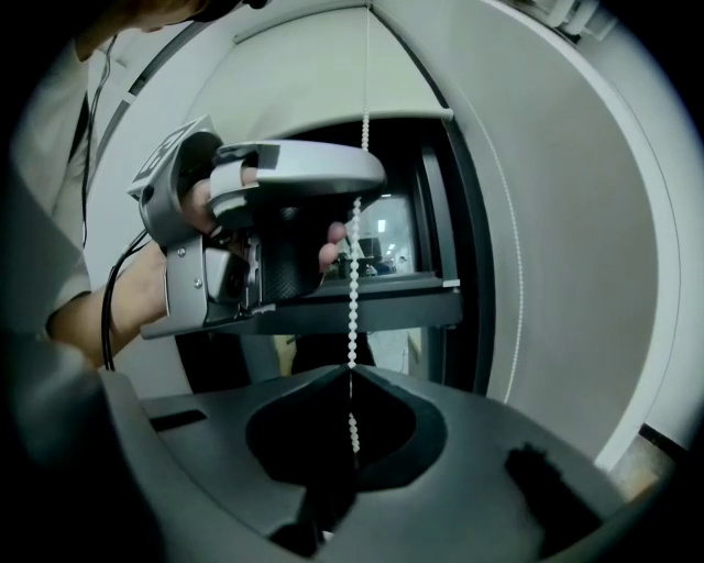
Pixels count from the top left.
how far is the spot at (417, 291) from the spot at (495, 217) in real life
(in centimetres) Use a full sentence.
As the crow flies, the spot at (495, 217) to the spot at (417, 291) is 18.1 cm.
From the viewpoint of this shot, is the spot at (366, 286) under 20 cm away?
no
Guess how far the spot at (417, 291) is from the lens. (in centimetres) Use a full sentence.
The image puts the spot at (417, 291) at a depth of 29.1 cm.
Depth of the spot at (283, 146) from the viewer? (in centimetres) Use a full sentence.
The spot at (283, 146) has a depth from the camera of 8.8 cm.
